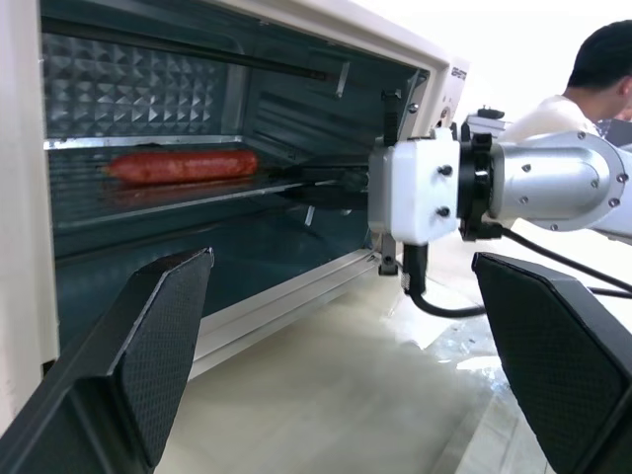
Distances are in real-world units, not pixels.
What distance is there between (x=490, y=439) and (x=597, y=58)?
1154mm

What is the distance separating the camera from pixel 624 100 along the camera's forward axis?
1019 mm

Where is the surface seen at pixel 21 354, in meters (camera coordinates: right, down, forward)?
(-0.091, 0.036, 0.119)

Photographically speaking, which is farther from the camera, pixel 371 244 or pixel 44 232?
pixel 371 244

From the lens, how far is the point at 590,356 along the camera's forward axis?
62mm

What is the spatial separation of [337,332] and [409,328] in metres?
0.061

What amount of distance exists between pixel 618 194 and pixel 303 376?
20.1 centimetres

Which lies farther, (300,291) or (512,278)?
(300,291)

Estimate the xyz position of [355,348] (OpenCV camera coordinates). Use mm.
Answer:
(27, 74, 264)

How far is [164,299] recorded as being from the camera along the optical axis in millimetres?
72

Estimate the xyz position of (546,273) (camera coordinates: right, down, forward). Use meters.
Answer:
(0.048, 0.007, 0.080)

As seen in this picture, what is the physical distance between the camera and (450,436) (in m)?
0.212

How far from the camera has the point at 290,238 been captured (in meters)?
0.381

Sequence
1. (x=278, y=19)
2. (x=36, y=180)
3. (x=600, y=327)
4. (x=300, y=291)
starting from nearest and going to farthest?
(x=600, y=327), (x=36, y=180), (x=278, y=19), (x=300, y=291)

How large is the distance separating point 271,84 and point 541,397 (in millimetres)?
374

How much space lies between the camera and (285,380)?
0.738ft

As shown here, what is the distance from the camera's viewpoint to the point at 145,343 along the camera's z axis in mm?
65

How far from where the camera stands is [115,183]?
10.82 inches

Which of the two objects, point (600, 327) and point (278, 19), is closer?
point (600, 327)

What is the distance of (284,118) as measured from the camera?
0.390 m

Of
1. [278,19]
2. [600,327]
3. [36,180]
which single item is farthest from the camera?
[278,19]

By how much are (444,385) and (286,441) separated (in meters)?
0.114

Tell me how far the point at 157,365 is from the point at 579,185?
0.737ft
